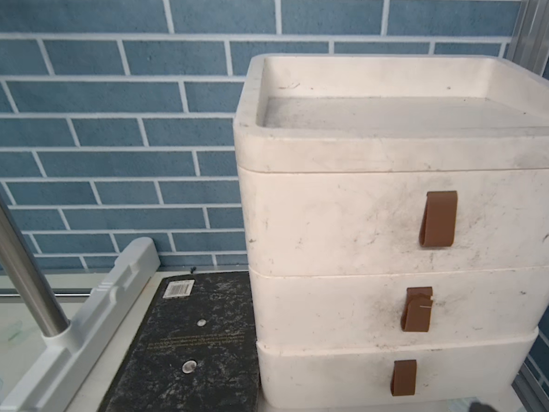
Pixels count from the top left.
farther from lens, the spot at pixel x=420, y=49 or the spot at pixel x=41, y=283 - the spot at pixel x=420, y=49
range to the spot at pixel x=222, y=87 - 43.0 centimeters
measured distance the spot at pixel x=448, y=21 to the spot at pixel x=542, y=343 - 38.5 centimeters
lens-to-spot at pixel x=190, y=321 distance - 39.4 centimeters
